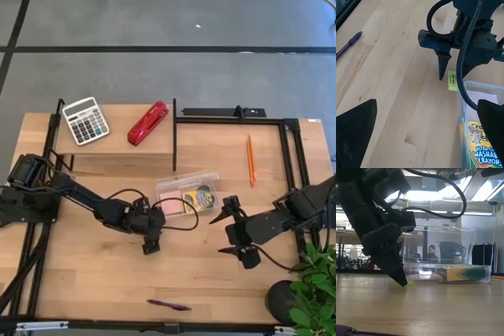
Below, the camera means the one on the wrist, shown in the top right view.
Is the yellow-green crayon box located at (480, 145) leftward or rightward of the gripper? Reply in plain English.
Answer:
Compared with the jaws, the yellow-green crayon box located at (480, 145) is off to the right.
How much farther forward along the gripper's axis is the yellow-green crayon box located at (480, 145) than the fingertips? A rough figure will do. Reply in plain English.
Answer:
In the gripper's forward direction, the gap from the tips to the yellow-green crayon box located at (480, 145) measures 117 mm.
